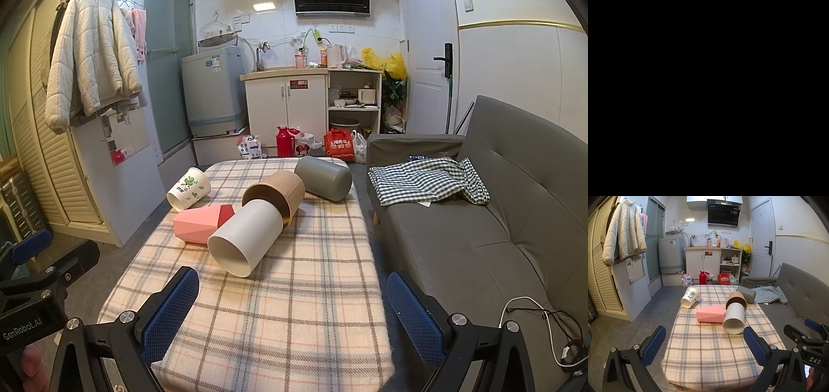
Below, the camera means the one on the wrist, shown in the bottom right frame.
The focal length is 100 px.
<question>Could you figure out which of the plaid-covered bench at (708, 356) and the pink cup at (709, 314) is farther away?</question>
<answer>the pink cup</answer>
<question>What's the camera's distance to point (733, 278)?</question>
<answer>~1.88 metres</answer>
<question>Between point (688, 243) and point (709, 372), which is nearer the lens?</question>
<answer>point (709, 372)</answer>
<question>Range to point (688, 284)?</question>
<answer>~1.93 metres</answer>
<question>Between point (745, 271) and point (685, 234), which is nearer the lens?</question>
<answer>point (685, 234)</answer>
